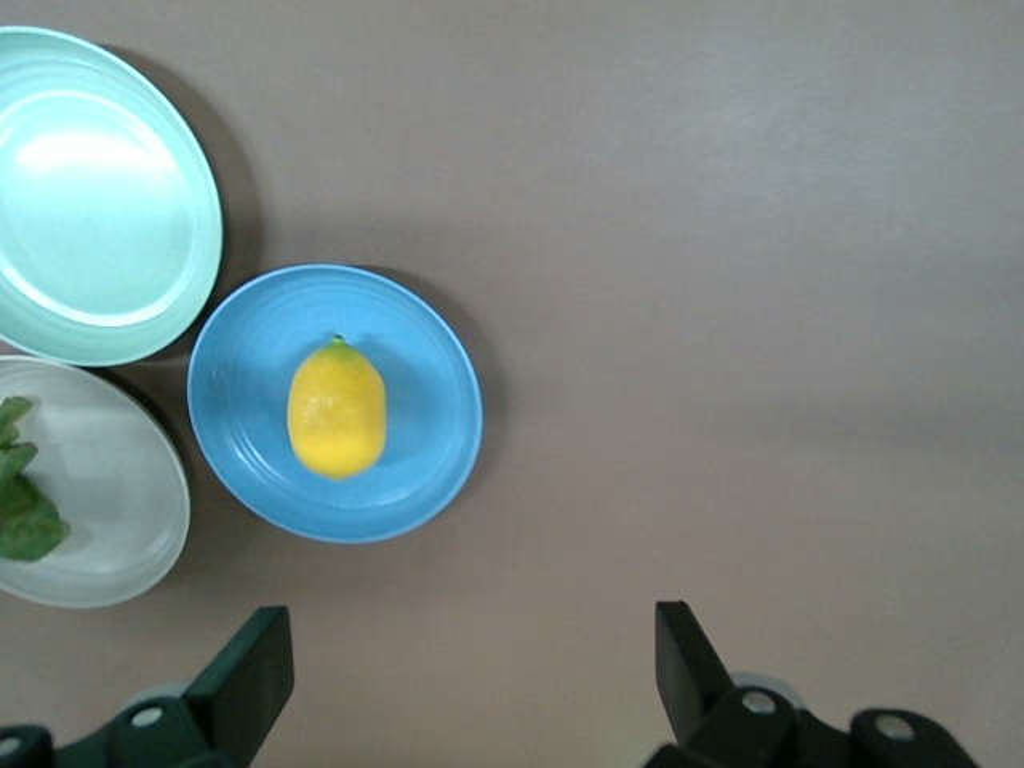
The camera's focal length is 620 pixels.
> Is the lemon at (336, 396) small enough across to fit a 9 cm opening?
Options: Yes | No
Yes
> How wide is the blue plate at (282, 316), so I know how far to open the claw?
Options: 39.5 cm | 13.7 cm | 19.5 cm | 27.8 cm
19.5 cm
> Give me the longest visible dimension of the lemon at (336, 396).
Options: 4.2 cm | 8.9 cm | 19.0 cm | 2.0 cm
8.9 cm
